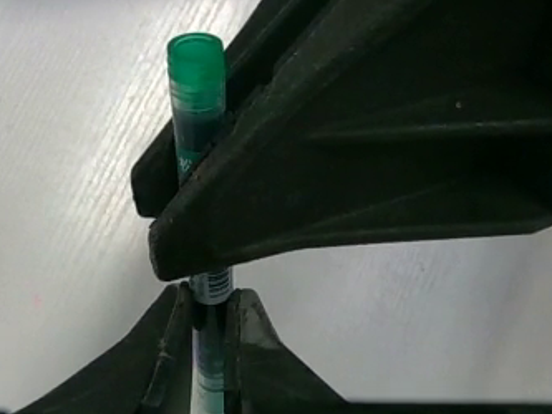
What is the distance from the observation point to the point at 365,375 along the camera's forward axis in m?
0.387

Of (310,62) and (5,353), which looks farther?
(5,353)

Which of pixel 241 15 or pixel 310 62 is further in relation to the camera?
pixel 241 15

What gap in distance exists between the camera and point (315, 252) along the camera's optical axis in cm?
38.8

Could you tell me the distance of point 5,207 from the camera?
0.345 metres

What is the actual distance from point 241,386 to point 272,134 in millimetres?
41

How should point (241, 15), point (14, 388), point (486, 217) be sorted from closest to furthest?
1. point (486, 217)
2. point (14, 388)
3. point (241, 15)

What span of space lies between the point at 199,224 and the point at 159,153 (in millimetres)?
16

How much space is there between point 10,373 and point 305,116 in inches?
11.42

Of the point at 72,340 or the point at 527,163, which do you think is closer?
the point at 527,163

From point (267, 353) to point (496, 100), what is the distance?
0.059 m

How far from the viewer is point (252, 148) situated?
10.7 cm

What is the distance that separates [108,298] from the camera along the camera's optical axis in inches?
13.90

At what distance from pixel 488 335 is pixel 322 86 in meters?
0.346

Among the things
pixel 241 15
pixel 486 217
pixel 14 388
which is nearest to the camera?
pixel 486 217

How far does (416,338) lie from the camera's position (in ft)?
1.306

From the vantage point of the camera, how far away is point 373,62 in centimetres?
10.5

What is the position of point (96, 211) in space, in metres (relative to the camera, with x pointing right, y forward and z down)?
(-0.100, 0.357, 0.002)

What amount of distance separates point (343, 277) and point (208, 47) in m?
0.299

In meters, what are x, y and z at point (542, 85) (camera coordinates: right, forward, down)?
(0.047, 0.119, -0.022)

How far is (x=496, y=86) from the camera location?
0.387ft

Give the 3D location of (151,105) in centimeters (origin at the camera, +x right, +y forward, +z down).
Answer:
(-7.2, 37.3, -5.9)

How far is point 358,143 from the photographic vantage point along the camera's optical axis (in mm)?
113
